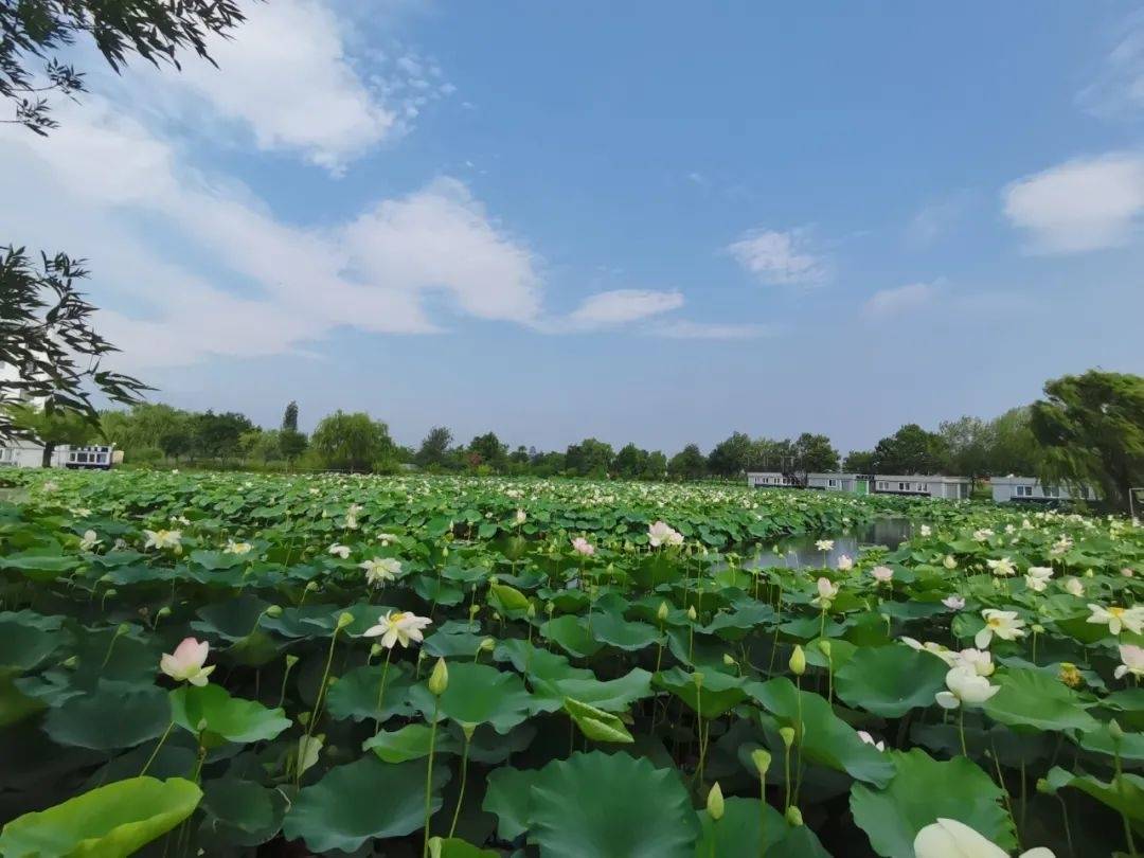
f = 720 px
Tell me the distance from the camera to the green lotus leaf seen at (823, 731).
A. 3.97 m B. 1.95 m
Answer: B
